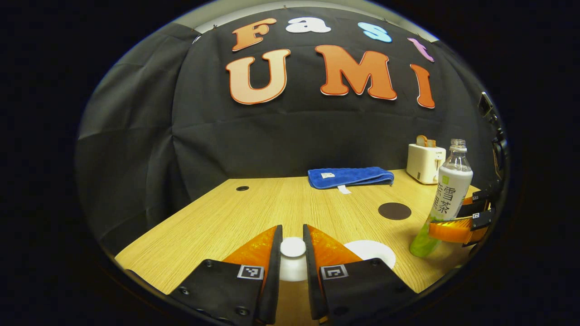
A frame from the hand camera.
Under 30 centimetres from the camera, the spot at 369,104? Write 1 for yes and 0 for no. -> 0
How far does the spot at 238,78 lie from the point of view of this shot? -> Looks like 55.5 centimetres.
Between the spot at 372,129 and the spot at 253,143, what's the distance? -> 56.8 centimetres
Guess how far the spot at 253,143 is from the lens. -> Close to 67.0 centimetres.
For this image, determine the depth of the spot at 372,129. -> Somewhere near 57.2 centimetres.
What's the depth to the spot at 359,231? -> 27.3 centimetres.
